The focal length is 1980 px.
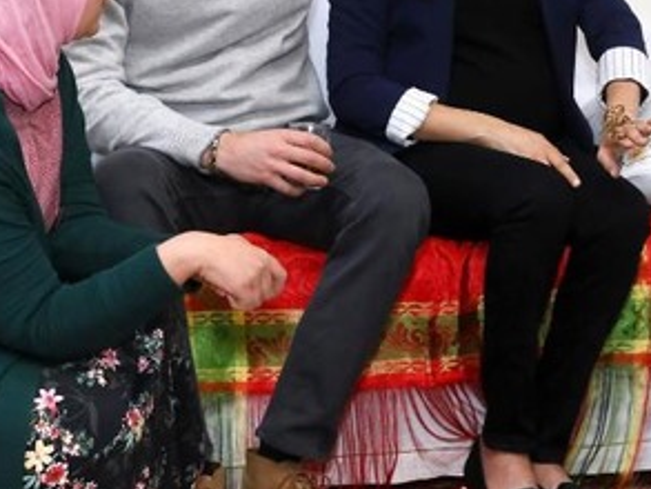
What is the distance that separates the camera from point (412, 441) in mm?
3298

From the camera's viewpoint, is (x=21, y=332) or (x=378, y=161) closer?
(x=21, y=332)

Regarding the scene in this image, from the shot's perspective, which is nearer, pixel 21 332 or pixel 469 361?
pixel 21 332

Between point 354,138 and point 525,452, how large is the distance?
59 centimetres

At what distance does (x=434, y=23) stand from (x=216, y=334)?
644 mm

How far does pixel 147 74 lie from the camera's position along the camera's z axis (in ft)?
11.0

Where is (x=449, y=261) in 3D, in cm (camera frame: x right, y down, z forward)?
(20, 3, 323)

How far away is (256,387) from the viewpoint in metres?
3.21

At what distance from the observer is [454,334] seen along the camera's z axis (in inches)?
127

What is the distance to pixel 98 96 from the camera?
3.24m

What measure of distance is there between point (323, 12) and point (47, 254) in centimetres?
109

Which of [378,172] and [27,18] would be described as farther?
[378,172]

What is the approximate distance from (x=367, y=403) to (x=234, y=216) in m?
0.38

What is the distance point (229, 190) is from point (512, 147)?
0.47 meters

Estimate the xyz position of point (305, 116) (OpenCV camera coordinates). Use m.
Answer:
(-0.04, -0.22, 3.46)

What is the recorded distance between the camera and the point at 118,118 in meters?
3.23

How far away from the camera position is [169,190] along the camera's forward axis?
3.19m

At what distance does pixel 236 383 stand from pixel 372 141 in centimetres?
48

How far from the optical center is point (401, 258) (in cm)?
307

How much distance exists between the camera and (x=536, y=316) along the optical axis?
3130mm

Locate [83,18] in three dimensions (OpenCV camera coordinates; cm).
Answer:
(-32, -30, 261)
